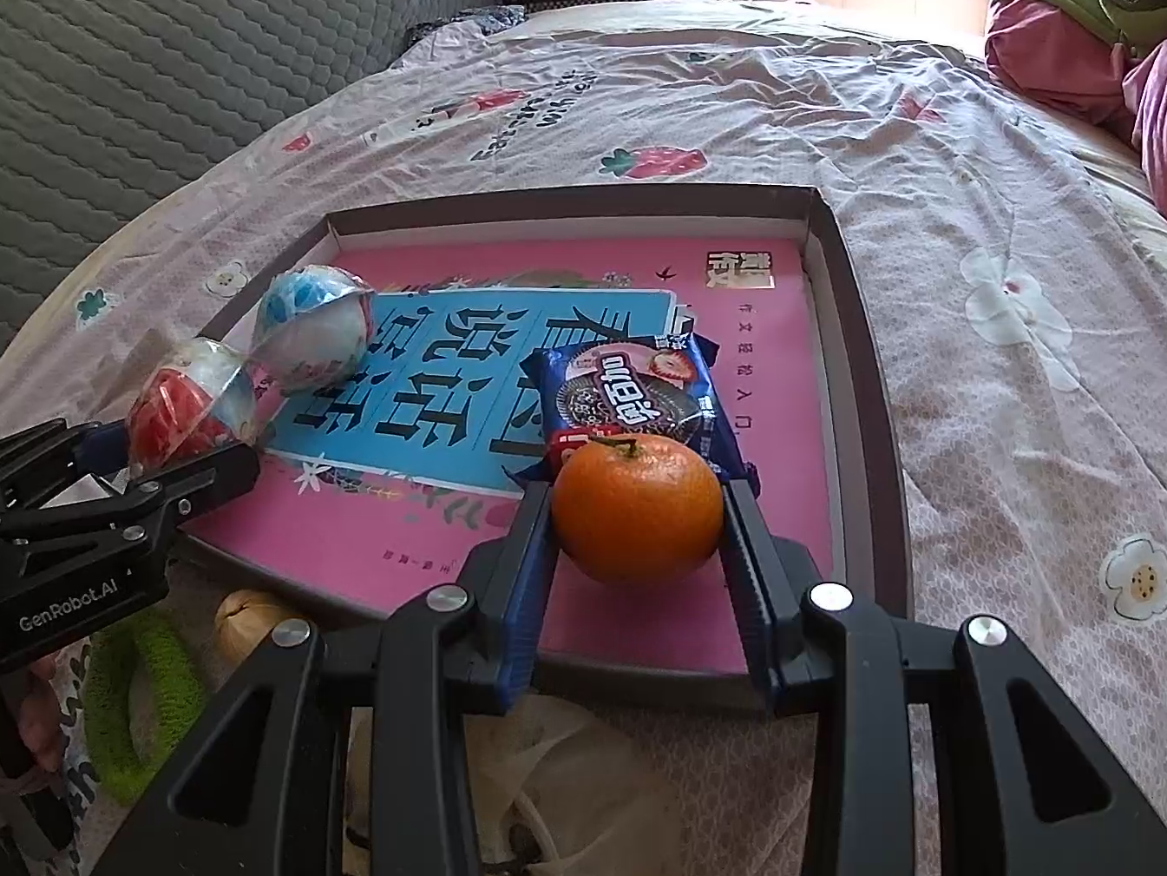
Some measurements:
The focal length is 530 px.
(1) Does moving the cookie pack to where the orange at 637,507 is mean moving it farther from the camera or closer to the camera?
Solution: Closer.
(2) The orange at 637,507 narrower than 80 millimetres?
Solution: Yes.
